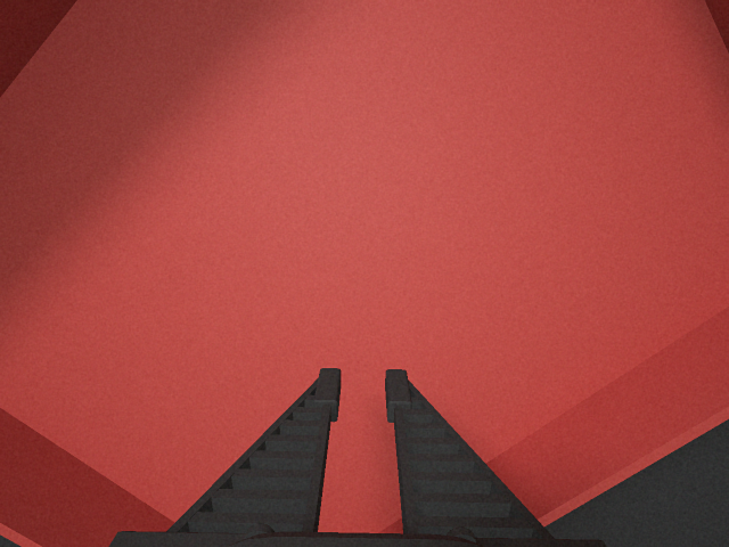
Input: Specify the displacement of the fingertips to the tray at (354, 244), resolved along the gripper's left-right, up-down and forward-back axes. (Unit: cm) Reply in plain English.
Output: 0.4 cm to the left, 3.9 cm up and 3.3 cm forward from the fingertips.
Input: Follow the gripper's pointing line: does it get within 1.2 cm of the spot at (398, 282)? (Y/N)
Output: N.
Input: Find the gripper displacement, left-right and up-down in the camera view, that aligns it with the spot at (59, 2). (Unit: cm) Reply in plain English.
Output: 9.2 cm to the left and 11.7 cm up, roughly.
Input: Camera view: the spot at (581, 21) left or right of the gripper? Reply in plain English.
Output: Right, that's it.
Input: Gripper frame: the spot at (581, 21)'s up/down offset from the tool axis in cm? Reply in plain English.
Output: Looks like 11.4 cm up.
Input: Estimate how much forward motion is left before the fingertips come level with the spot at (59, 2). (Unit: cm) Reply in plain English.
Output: Approx. 2.5 cm.
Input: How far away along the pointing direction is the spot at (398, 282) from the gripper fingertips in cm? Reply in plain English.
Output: I'd say 3.3 cm.
